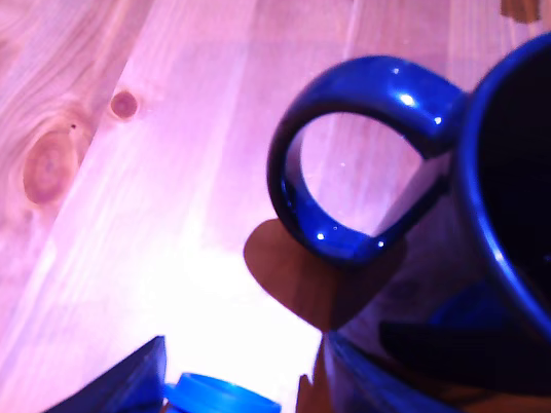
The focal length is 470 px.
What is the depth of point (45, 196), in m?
0.179
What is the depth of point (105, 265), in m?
0.169
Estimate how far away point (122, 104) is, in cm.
19.9
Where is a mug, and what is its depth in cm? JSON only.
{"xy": [444, 293], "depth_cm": 8.9}
